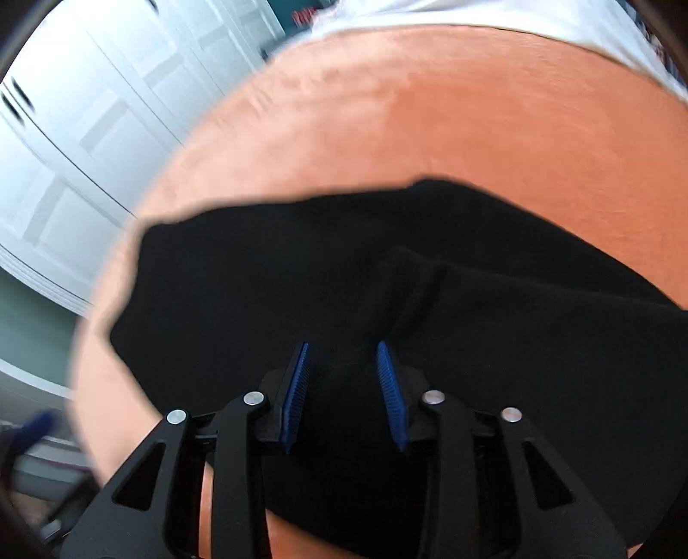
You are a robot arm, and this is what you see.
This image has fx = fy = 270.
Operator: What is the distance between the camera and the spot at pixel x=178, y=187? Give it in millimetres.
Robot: The spot at pixel x=178, y=187 sits about 358 millimetres away.
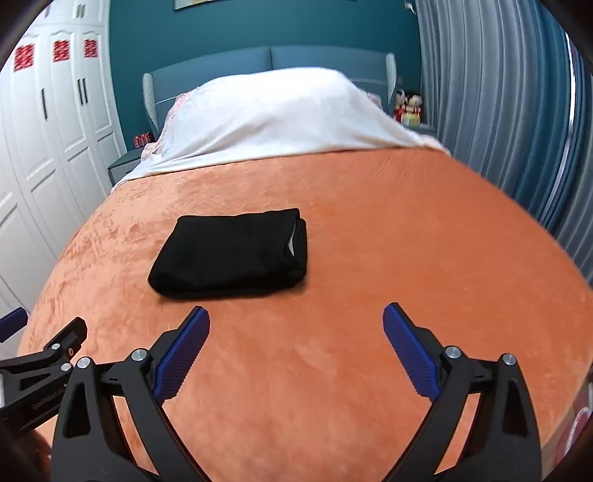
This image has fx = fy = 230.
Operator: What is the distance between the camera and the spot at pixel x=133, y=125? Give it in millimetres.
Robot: The spot at pixel x=133, y=125 sits about 1442 millimetres away.
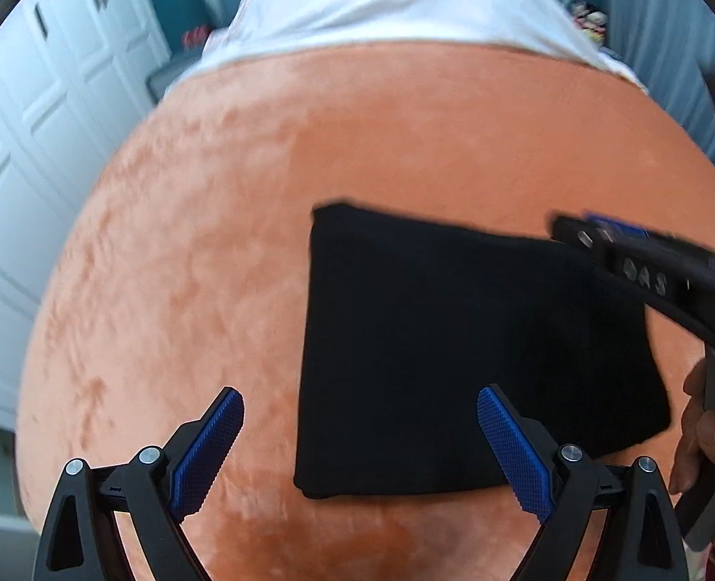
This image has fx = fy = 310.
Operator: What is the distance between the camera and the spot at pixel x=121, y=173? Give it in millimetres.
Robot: The spot at pixel x=121, y=173 sits about 449 millimetres away.
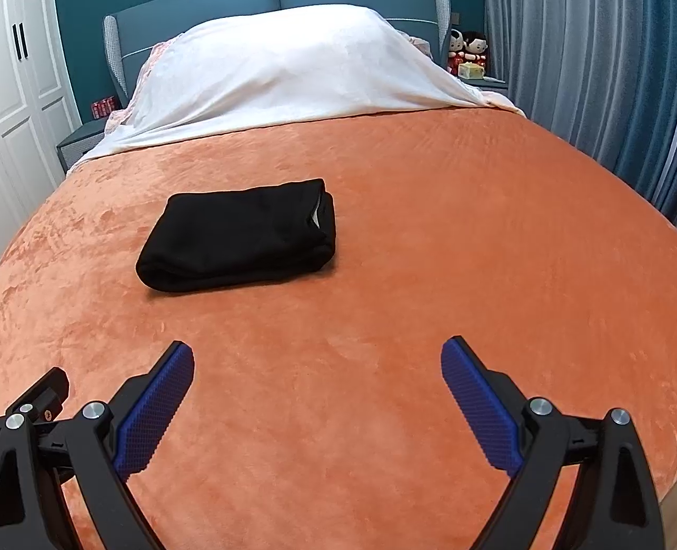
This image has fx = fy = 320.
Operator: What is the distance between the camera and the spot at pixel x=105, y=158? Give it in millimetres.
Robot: The spot at pixel x=105, y=158 sits about 844 millimetres away.
